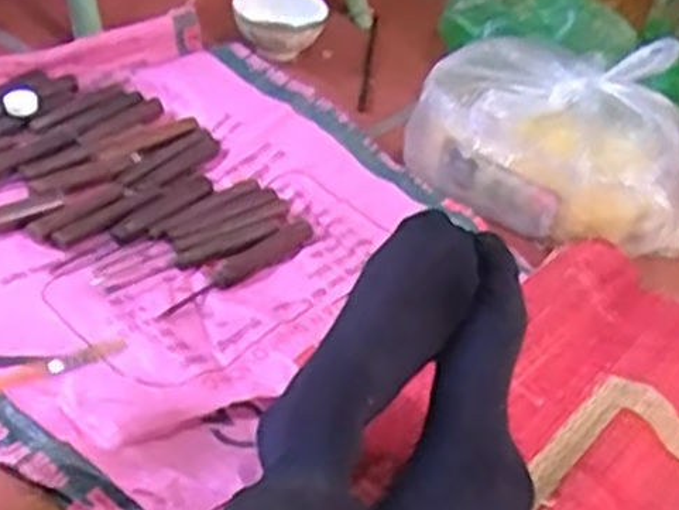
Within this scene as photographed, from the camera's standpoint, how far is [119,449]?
737mm

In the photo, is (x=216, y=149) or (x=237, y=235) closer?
(x=237, y=235)

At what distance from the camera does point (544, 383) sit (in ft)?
2.713

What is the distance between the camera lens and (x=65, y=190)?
0.949m

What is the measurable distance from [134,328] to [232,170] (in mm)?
232

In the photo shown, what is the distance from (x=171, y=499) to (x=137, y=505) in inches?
0.94

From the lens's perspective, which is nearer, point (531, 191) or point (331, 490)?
point (331, 490)

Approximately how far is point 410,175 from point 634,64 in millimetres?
246

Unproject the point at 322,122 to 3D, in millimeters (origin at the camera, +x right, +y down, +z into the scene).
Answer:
(-17, -132, 1022)

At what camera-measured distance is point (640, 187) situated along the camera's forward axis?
0.908 meters

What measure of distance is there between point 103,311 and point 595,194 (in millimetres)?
439

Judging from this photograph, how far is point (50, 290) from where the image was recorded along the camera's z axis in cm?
85.8

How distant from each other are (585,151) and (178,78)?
438 millimetres

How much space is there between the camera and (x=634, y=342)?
0.868m

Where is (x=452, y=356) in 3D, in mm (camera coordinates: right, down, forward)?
(75, 68, 681)

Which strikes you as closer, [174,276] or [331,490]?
[331,490]

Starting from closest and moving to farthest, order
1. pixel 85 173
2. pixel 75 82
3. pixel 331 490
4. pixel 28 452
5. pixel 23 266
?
pixel 331 490 → pixel 28 452 → pixel 23 266 → pixel 85 173 → pixel 75 82

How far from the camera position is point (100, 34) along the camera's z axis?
1.111 meters

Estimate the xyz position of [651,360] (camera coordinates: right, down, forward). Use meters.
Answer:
(0.265, 0.090, 0.858)

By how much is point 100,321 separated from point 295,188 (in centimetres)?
24.5

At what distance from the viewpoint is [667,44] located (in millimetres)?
994

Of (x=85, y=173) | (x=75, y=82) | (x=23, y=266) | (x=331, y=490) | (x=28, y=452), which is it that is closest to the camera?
(x=331, y=490)

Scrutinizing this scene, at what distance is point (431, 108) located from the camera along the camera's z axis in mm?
970
